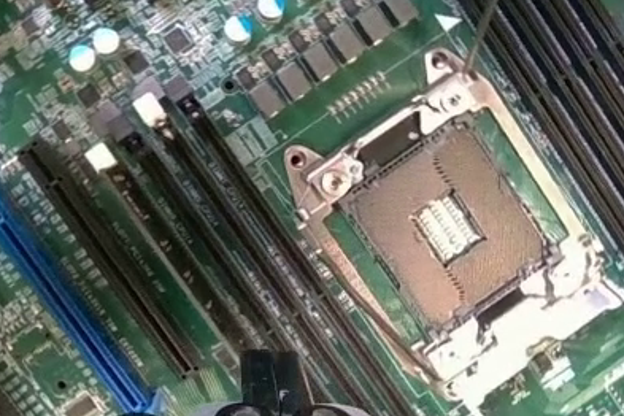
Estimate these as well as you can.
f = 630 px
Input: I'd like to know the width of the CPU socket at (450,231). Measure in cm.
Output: 7.8 centimetres.
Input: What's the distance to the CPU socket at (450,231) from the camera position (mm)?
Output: 207 millimetres.
